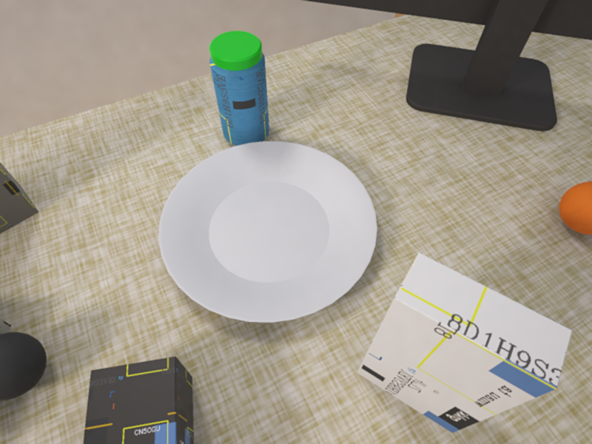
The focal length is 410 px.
### Which is the more distant of the box at pixel column 462, row 348 and the jar at pixel column 240, row 86? Reply in plain English.
The jar is deeper.

### does the camera sit more than 10 inches from the surface at column 255, row 143
Reply YES or NO.
YES

### Which lies at the greater depth: the monitor at pixel column 490, row 60 or the plate at pixel column 267, row 231? Reply in plain English.
The monitor is the more distant one.

